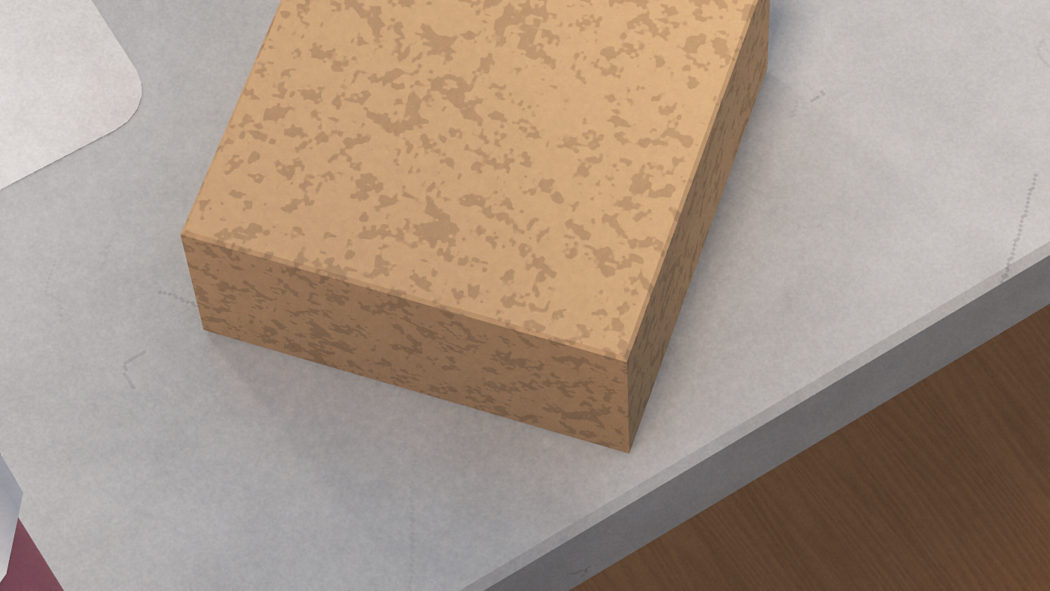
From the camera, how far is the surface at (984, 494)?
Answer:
144.7cm, roughly.
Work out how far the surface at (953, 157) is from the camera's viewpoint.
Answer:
It's roughly 82.4cm from the lens.
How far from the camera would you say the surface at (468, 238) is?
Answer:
Looks like 76.9cm.
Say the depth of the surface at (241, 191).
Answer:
I'd estimate 77.6cm.
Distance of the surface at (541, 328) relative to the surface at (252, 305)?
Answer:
Estimated: 6.9cm.
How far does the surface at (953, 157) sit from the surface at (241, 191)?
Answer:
Close to 15.9cm.
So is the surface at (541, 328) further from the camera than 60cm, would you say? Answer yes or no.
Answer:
yes
